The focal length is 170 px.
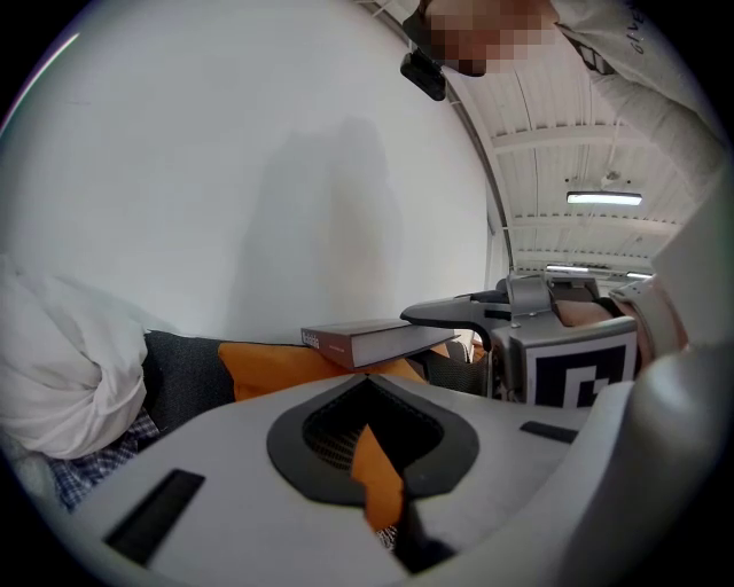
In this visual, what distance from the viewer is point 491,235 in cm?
274.0

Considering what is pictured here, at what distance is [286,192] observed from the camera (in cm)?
31.0

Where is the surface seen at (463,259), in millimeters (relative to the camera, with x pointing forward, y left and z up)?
(1027, -637, 205)

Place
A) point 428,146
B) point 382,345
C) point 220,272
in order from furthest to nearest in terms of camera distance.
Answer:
1. point 428,146
2. point 220,272
3. point 382,345

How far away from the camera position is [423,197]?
65.8 cm

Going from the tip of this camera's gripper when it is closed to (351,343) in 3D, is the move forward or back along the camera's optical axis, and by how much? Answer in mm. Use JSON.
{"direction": "forward", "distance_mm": 26}

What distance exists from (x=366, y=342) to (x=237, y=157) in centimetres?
39.6

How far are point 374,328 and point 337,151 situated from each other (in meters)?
0.463

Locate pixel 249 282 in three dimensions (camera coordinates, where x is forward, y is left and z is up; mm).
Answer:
(283, 213, 16)

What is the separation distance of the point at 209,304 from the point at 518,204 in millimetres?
3748

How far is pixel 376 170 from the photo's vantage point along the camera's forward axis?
1.545 ft

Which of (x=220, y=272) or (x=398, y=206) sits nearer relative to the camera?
(x=220, y=272)

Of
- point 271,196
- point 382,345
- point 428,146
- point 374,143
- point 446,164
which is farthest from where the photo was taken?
point 446,164

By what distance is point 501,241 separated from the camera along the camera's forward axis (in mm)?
2732

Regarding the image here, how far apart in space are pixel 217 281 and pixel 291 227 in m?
0.175

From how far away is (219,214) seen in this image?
0.772ft

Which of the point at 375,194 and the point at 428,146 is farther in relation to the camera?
the point at 428,146

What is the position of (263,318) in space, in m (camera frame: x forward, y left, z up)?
(0.302, 0.197, -0.052)

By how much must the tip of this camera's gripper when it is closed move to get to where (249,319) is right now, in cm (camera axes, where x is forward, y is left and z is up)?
(17.5, 22.4, 0.1)

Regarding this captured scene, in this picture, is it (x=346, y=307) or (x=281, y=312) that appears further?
(x=346, y=307)

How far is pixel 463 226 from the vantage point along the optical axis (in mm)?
1016

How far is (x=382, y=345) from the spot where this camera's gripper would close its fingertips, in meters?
0.041

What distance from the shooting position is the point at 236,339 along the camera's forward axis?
0.269m

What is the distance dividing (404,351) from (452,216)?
0.974 m

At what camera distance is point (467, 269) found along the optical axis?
109.6 cm

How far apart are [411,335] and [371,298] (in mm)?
321

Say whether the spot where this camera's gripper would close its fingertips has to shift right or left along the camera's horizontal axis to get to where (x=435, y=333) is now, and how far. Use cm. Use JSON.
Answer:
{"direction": "right", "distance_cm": 7.3}
